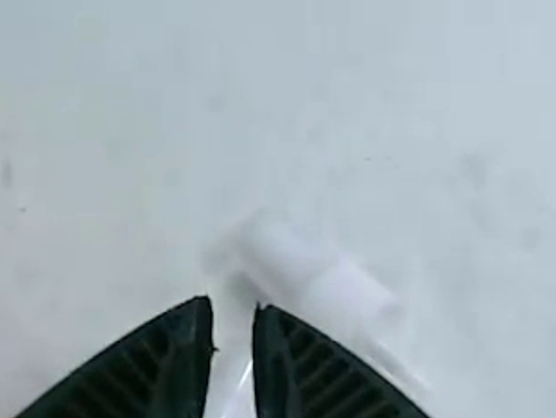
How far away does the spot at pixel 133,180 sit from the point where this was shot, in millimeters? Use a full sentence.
The estimated depth of the spot at pixel 133,180 from the camera is 233 mm.
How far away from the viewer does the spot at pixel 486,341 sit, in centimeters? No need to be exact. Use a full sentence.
From the viewpoint of this photo, the spot at pixel 486,341 is 20 cm away.
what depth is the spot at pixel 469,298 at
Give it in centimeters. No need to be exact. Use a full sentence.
The distance from the camera to the spot at pixel 469,298 is 20 cm.
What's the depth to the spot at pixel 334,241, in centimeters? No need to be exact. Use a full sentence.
The distance between the lens and the spot at pixel 334,241 is 22 cm.
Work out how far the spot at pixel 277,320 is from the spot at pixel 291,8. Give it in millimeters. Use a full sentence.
Taking depth into account, the spot at pixel 277,320 and the spot at pixel 291,8 are 163 mm apart.
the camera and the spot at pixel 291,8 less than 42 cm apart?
Yes.
